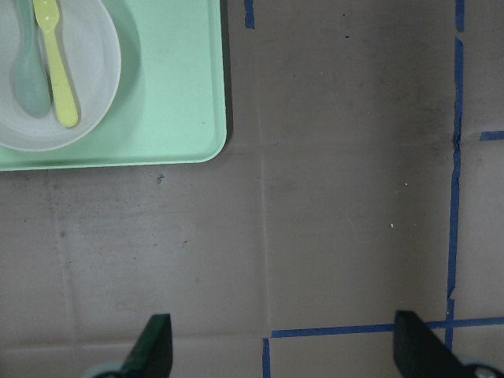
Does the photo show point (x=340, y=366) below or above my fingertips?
Point (x=340, y=366) appears below the fingertips in the photo.

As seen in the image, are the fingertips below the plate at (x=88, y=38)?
Yes.

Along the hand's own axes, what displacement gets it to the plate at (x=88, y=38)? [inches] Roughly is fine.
For the jaws to reach the plate at (x=88, y=38), they need to travel 8 inches left, 8 inches up and 10 inches forward.

